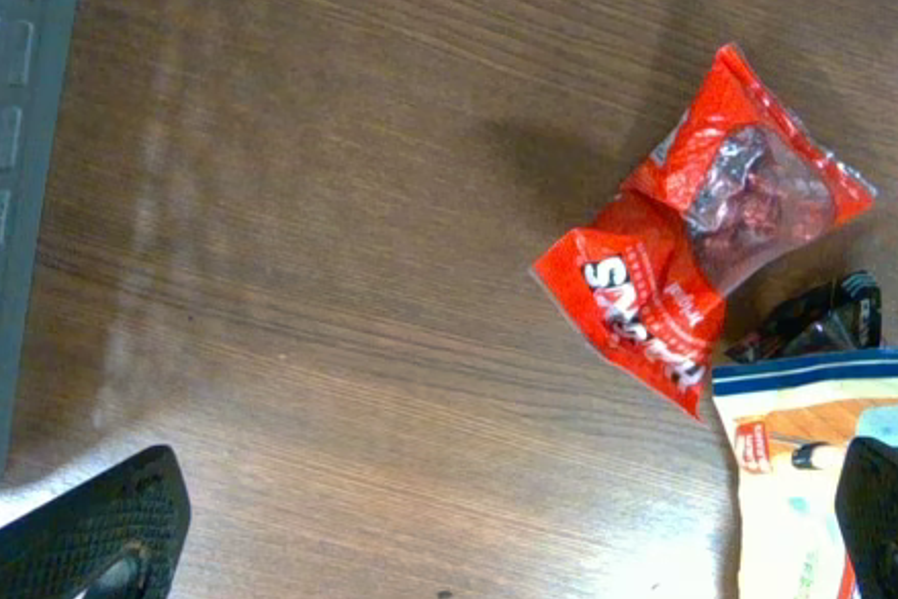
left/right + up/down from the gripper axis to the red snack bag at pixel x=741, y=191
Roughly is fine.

right by 10 centimeters, down by 4 centimeters

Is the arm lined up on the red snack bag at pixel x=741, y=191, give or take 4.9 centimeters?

no

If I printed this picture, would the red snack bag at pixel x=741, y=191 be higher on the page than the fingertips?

yes

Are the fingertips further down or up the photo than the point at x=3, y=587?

up

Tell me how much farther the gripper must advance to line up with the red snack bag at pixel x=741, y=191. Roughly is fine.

about 22 centimeters

